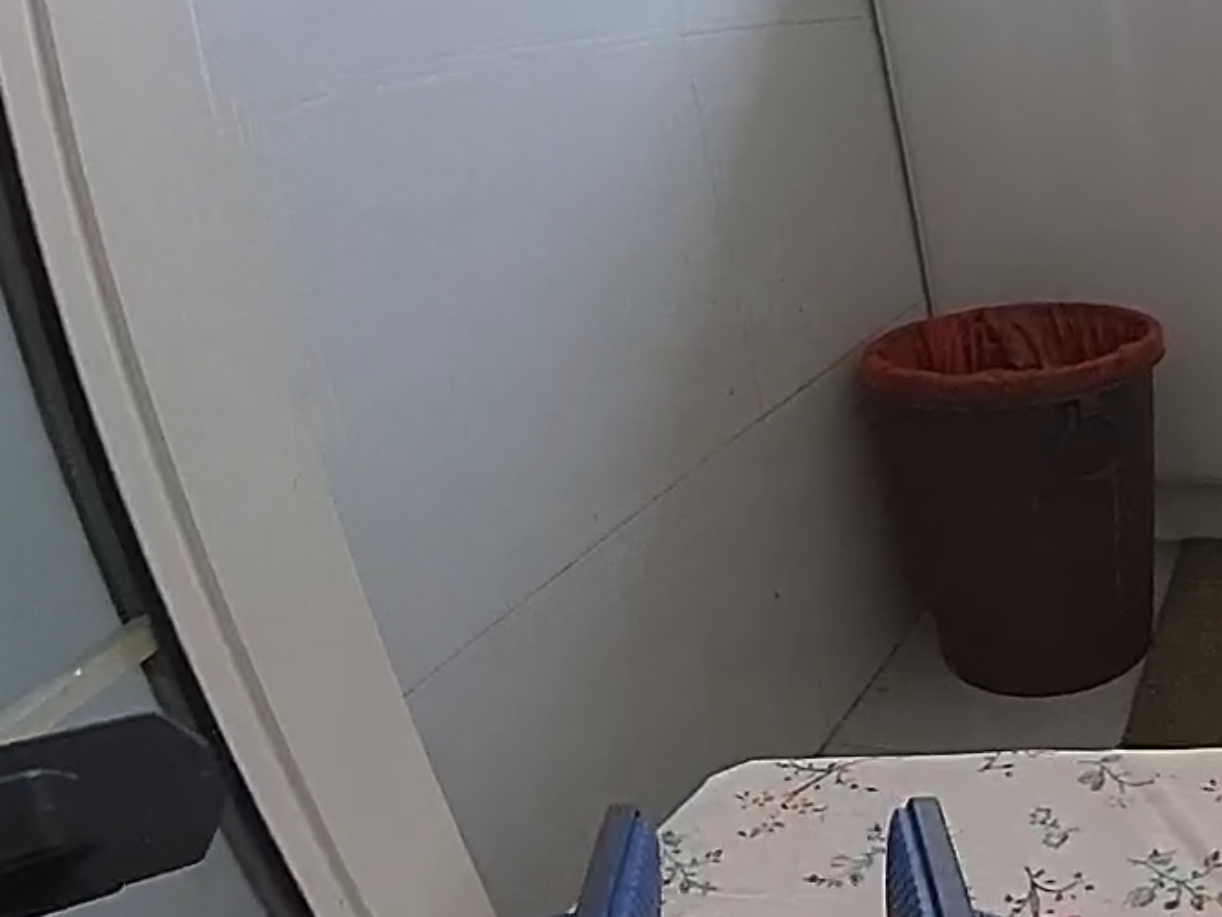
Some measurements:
Should someone behind the camera, looking the same way, grab the red-rimmed waste bin seen at (1011, 421) with their left or right hand to avoid reaching across their body?
A: left B: right
Answer:
B: right
Would a small pan to the right move the red-rimmed waste bin seen at (1011, 421) closer to the edge of the picture?
A: no B: yes
Answer:
A: no
